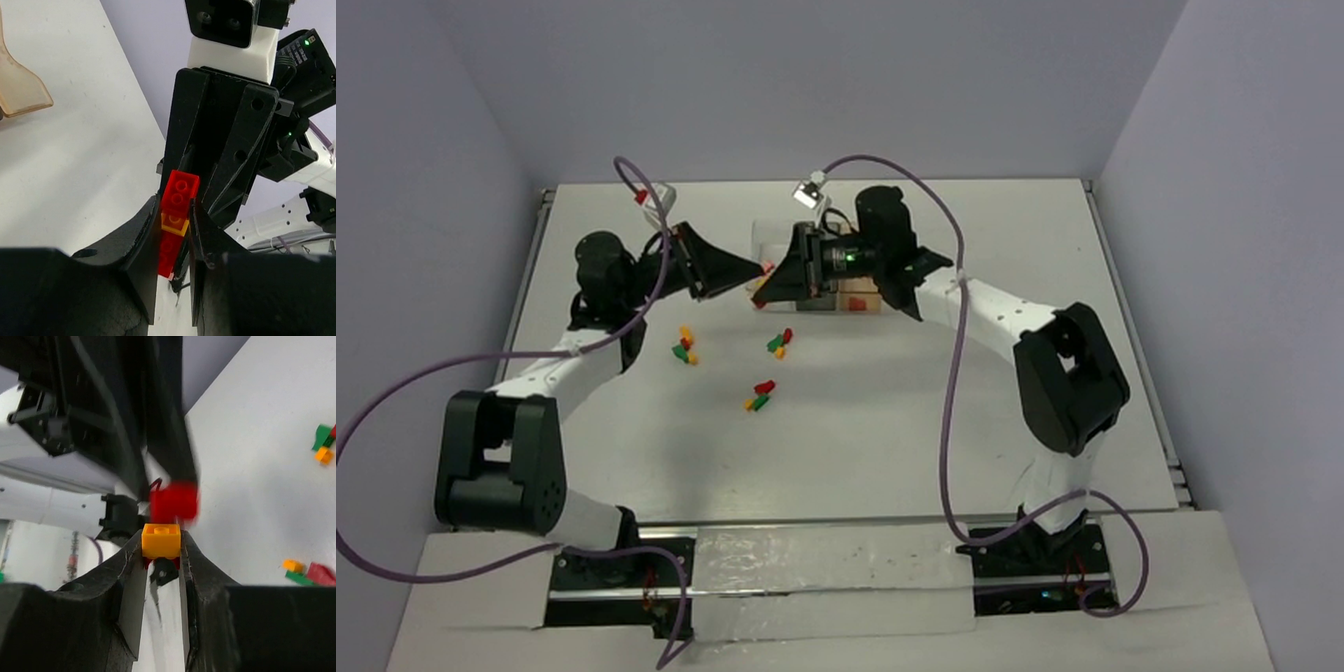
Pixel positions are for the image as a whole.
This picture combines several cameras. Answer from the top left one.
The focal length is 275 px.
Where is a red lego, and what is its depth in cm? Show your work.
Location: (179, 194)
Opposite edges: (172, 215), (187, 173)
Size in pixels = √((187 - 172)² + (215 - 173)²) = 45 px
Real size ≈ 2.5 cm
Distance = focal length × real size / size in pixels = 275 × 2.5 / 45 = 15.3 cm
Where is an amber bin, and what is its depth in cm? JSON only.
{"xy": [12, 84], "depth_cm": 34.9}
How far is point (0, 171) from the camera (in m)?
0.327
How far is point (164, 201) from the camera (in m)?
0.148
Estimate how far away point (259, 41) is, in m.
0.173
